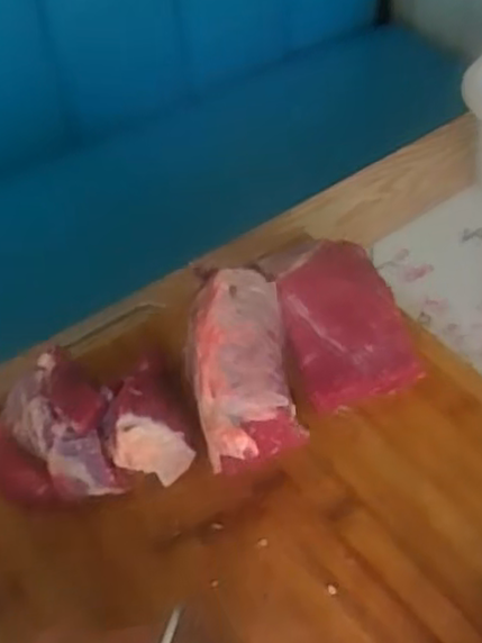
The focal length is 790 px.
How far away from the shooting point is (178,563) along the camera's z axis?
443 mm

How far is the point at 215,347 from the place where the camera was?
0.44 meters

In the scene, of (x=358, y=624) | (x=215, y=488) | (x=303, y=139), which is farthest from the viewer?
(x=303, y=139)

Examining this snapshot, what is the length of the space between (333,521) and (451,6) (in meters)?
1.22

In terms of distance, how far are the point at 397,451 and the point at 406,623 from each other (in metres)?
0.11

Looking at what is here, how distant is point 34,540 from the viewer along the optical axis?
46.3 centimetres

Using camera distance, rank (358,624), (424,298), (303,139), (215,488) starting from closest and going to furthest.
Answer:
(358,624), (215,488), (424,298), (303,139)

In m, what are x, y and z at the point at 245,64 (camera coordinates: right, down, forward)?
(0.012, -0.497, 1.540)

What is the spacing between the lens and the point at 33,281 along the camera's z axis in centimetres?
170.2

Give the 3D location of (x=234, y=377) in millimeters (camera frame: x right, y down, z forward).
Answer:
(-3, 31, 441)

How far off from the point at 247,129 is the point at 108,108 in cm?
27.1

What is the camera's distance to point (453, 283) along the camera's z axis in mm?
647

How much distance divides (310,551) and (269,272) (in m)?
0.18

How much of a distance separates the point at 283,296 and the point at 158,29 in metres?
1.13

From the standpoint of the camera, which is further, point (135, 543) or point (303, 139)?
point (303, 139)

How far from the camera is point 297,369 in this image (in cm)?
50.1

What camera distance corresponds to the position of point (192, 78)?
1555 mm

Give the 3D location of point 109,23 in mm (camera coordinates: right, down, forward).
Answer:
(-236, -546, 1490)

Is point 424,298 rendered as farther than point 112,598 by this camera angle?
Yes

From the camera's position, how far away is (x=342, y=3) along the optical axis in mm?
1430

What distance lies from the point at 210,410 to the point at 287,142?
1.26 metres

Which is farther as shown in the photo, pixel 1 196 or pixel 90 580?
pixel 1 196

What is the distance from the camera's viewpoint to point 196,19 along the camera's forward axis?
57.88 inches
